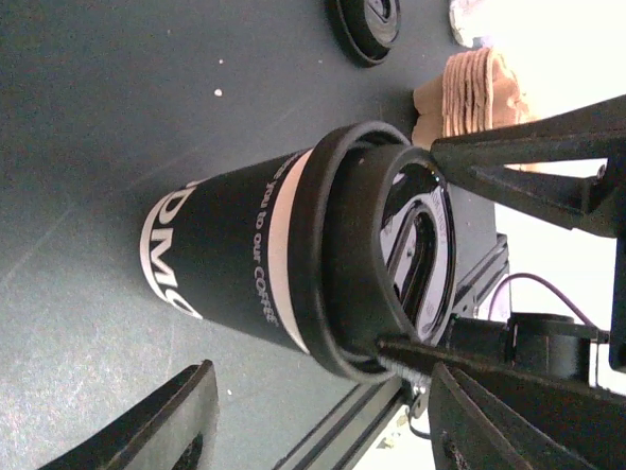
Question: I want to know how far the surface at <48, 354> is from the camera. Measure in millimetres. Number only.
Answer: 157

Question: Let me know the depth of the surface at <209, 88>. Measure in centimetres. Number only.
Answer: 21.8

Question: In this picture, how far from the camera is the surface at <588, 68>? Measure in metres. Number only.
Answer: 0.569

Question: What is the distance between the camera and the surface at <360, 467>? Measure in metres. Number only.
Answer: 0.327

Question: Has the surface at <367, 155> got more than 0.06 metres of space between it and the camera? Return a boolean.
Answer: true

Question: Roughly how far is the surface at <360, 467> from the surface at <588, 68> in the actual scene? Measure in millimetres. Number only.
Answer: 594

